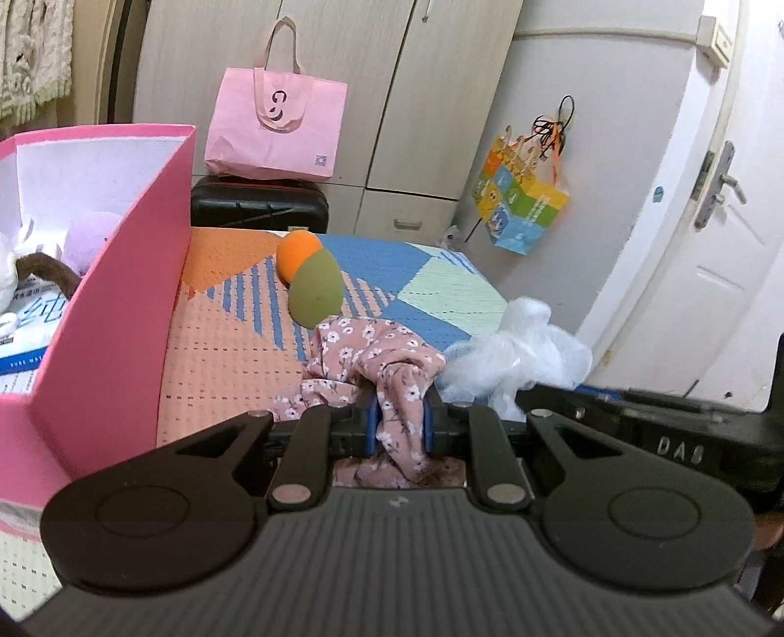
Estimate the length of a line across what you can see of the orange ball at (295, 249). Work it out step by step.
Physical size ≈ 4.2 cm
Edges: (277, 270), (311, 232)
Size in the image = √((311 − 277)² + (270 − 232)²) = 51 px
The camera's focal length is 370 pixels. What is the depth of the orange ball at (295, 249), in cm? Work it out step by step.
Distance = focal length × physical size ÷ size in the image = 370 × 4.2 ÷ 51 = 30.5 cm
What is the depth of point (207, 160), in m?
0.71
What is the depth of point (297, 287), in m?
0.25
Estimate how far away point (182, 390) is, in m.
0.18
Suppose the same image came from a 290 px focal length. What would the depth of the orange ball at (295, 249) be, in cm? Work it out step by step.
Distance = focal length × physical size ÷ size in the image = 290 × 4.2 ÷ 51 = 23.9 cm
